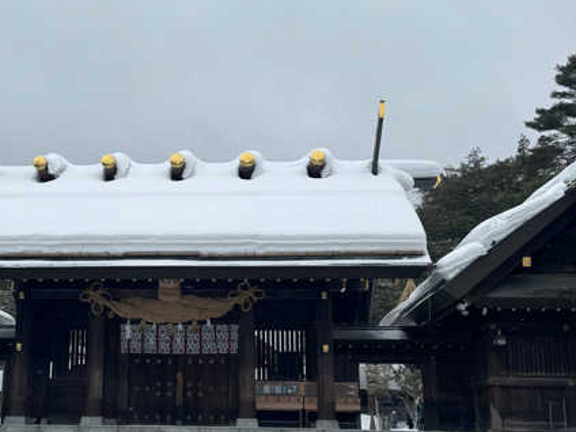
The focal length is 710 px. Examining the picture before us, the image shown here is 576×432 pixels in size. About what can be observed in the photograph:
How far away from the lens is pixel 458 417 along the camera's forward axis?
19.1 meters

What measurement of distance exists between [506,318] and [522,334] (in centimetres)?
53

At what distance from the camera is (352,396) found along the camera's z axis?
1700 cm

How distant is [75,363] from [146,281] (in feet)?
10.2

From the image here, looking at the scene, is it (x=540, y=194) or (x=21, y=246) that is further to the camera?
(x=540, y=194)

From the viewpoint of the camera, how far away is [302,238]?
1560 cm

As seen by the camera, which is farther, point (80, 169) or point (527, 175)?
point (527, 175)

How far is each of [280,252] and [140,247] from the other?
3.08 metres

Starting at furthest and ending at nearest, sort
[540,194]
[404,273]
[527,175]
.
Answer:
[527,175]
[540,194]
[404,273]

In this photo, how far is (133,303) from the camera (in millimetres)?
15782

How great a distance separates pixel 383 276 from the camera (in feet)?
50.0

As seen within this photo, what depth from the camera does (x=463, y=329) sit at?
61.0 ft

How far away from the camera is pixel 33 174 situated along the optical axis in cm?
1838

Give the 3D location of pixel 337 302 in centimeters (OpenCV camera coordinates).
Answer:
(133, 237, 1974)

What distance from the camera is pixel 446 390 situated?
19.3 m

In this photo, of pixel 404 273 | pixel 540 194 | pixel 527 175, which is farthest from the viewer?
pixel 527 175

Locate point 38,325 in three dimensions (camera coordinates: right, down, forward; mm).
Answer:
(-6069, 2645, 16599)

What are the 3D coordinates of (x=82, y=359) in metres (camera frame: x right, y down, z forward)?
(-5.11, 3.56, 17.03)

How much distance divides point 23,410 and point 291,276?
681cm

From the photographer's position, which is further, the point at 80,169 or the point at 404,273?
the point at 80,169

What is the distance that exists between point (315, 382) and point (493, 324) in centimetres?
422

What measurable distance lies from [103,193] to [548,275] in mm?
10628

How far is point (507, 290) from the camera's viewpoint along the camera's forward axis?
1659 centimetres
